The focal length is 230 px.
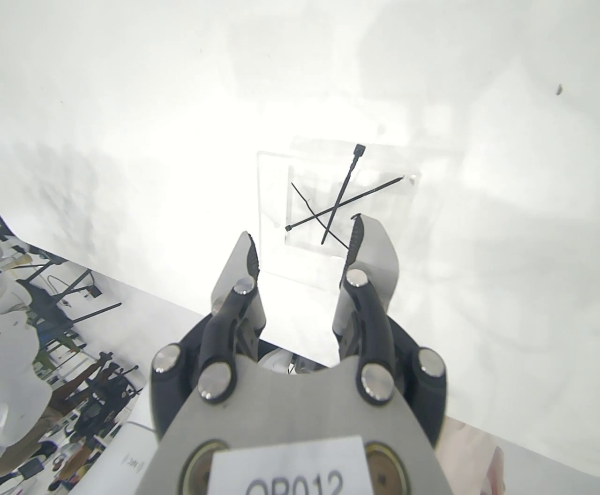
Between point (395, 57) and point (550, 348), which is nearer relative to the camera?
point (395, 57)

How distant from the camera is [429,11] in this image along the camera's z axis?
0.104 meters

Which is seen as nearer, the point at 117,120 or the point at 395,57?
the point at 395,57

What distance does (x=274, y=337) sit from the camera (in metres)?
0.273

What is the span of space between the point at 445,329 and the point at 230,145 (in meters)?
0.239

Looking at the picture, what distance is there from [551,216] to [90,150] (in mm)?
422

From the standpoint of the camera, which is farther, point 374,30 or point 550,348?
point 550,348

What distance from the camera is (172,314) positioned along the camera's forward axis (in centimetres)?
209.1

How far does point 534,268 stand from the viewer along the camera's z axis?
137 millimetres

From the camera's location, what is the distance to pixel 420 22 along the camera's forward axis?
10.7 cm

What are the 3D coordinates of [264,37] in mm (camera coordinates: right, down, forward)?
(-25, -127, 134)

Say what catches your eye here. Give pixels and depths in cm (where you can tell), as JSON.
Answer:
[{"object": "zip ties", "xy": [338, 203]}, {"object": "white worktop", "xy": [140, 116], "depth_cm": 19.6}, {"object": "clear plate", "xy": [271, 188]}]

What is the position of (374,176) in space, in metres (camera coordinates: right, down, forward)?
(0.050, -0.042, 0.148)

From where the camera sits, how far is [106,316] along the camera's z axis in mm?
2742

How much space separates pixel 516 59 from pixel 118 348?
4810 mm

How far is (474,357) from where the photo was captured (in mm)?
180

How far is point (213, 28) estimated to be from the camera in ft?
0.463

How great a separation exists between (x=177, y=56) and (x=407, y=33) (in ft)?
0.526
